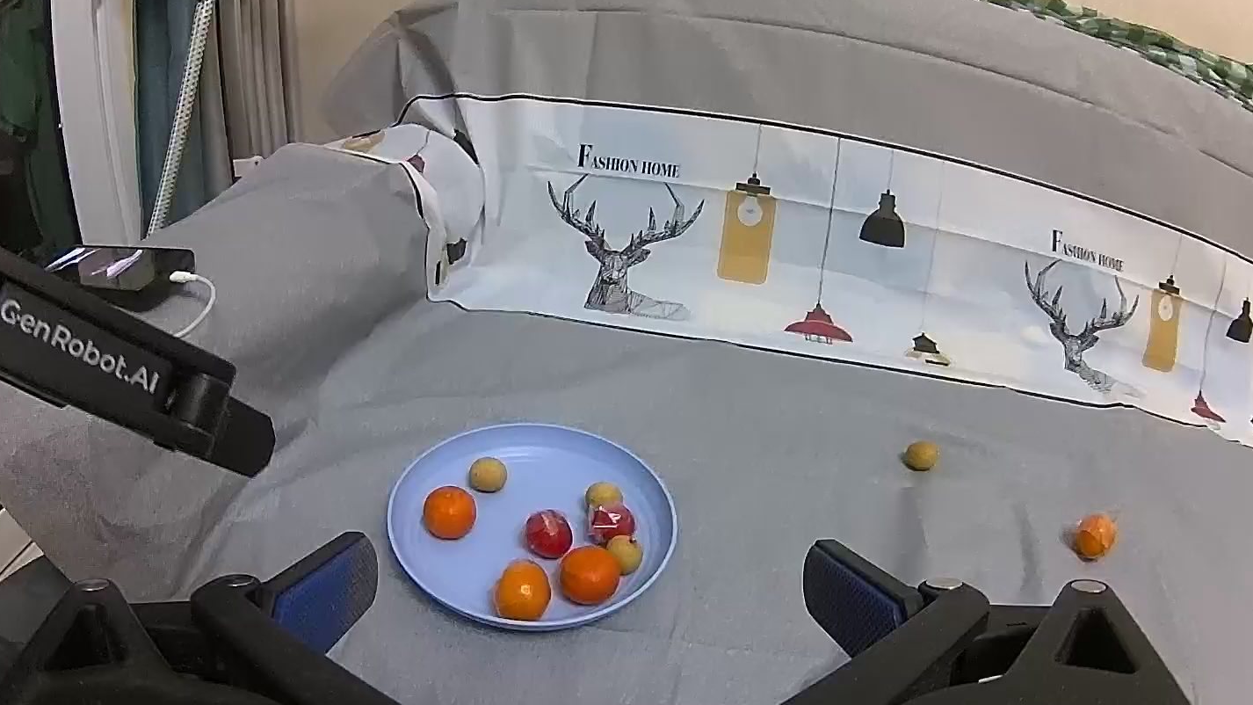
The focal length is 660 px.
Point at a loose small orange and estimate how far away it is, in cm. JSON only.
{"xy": [1096, 534], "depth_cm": 42.2}
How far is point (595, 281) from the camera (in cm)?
79.4
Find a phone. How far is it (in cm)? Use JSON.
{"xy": [126, 269], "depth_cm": 39.3}
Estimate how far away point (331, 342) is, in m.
0.556
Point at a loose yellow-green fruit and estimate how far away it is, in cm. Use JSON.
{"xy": [922, 454], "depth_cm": 52.7}
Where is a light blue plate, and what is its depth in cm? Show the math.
Location: (441, 467)
Opposite edges: (387, 527), (678, 527)
Size in pixels = 678 − 387 = 291 px
Actual size ≈ 19.8 cm
Depth = focal length × actual size ÷ size in pixels = 660 × 19.8 ÷ 291 = 44.9 cm
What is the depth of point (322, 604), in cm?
10.3
